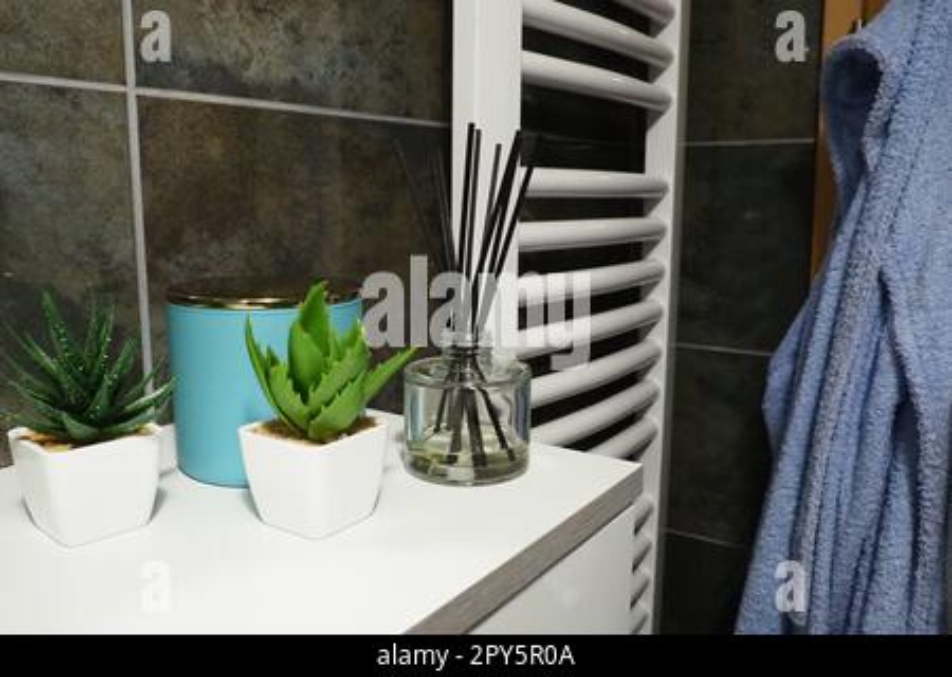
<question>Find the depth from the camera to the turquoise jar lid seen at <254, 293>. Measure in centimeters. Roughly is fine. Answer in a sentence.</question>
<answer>In camera coordinates, the turquoise jar lid seen at <254, 293> has a depth of 64 centimeters.</answer>
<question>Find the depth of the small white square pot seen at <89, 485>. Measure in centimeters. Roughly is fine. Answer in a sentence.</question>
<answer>In camera coordinates, the small white square pot seen at <89, 485> has a depth of 56 centimeters.</answer>
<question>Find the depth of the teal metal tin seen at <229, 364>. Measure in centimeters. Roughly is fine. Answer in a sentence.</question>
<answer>In camera coordinates, the teal metal tin seen at <229, 364> has a depth of 62 centimeters.</answer>
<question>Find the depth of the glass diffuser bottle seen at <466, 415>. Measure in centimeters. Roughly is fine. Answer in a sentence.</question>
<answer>In camera coordinates, the glass diffuser bottle seen at <466, 415> has a depth of 68 centimeters.</answer>
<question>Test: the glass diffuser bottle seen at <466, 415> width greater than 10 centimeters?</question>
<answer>no</answer>
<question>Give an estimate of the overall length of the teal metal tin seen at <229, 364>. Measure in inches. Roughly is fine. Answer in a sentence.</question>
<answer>In the real world, the longest dimension of the teal metal tin seen at <229, 364> is about 4 inches.</answer>
